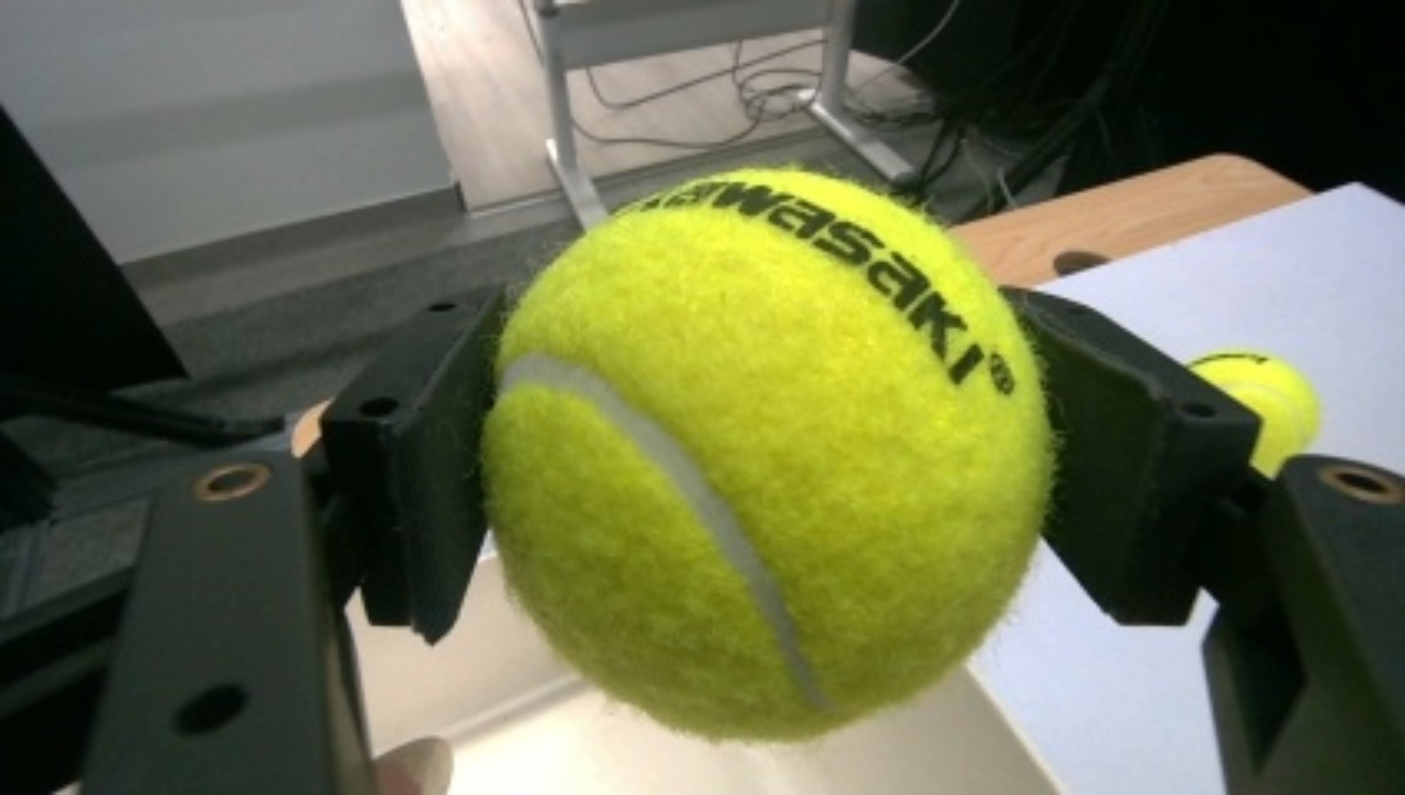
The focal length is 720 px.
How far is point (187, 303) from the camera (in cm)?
148.8
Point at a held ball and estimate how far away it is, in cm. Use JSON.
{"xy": [770, 448], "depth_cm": 5.5}
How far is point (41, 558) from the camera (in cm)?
109.3
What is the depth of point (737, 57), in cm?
233.0
